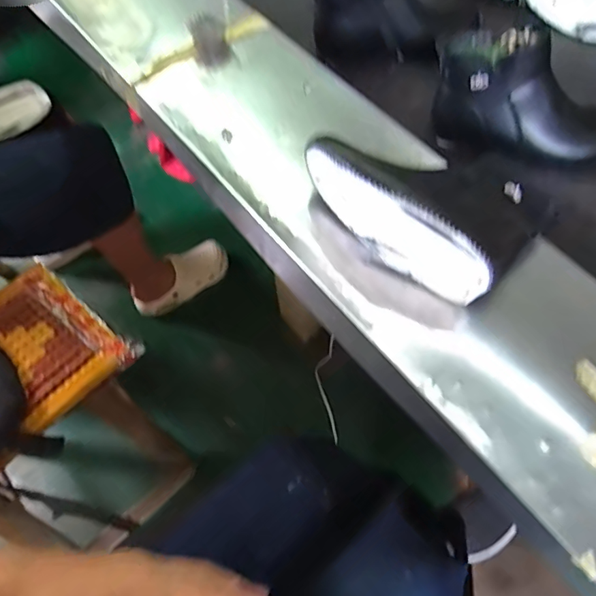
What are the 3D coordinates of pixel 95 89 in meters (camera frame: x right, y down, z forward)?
(-0.679, -0.699, 1.656)

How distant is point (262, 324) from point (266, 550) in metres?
0.798

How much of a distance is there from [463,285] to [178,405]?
3.017 ft

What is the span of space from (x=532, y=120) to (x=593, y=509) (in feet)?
1.397

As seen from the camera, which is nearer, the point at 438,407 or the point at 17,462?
the point at 438,407

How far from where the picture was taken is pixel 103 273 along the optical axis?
1.378 m

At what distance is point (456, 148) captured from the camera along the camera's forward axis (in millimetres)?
630

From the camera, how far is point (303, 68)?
677 millimetres

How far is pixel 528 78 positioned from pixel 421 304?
0.297 meters

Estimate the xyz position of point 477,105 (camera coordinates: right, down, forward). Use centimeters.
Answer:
(21.8, -23.3, 59.0)

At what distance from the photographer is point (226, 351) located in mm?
1264

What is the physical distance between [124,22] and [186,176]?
0.768 meters

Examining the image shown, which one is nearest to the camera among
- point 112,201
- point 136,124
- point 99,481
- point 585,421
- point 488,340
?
point 585,421

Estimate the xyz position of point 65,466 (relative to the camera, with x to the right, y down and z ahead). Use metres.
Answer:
(-0.522, 0.379, 1.086)

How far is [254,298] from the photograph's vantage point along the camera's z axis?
1296 millimetres

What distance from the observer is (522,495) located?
1.293 feet

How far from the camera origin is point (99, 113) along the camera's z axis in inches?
65.20

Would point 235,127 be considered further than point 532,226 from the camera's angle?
Yes

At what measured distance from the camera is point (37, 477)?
107.1 cm

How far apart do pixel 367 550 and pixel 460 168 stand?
429mm

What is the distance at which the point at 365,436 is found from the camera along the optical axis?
1191mm

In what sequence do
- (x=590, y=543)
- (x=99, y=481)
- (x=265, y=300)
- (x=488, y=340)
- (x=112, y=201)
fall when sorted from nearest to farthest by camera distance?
(x=590, y=543)
(x=488, y=340)
(x=112, y=201)
(x=99, y=481)
(x=265, y=300)

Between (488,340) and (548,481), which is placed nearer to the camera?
(548,481)
